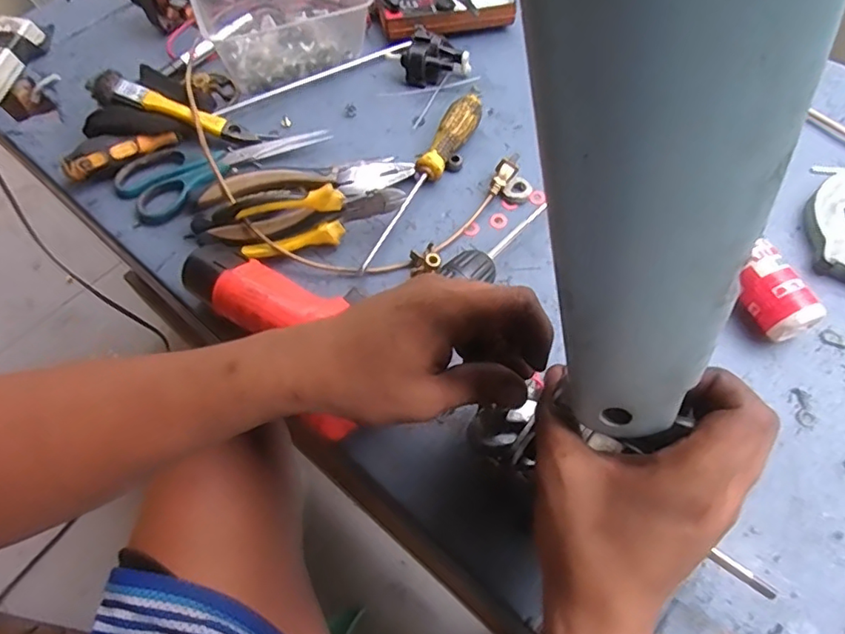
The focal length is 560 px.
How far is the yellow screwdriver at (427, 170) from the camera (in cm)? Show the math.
Edges: (480, 95), (358, 270)
Physical size parallel to the image plane ≈ 19.3 cm
Size in pixels = √((480 − 358)² + (270 − 95)²) = 213 px
Depth = focal length × physical size / size in pixels = 560 × 19.3 / 213 = 50.7 cm
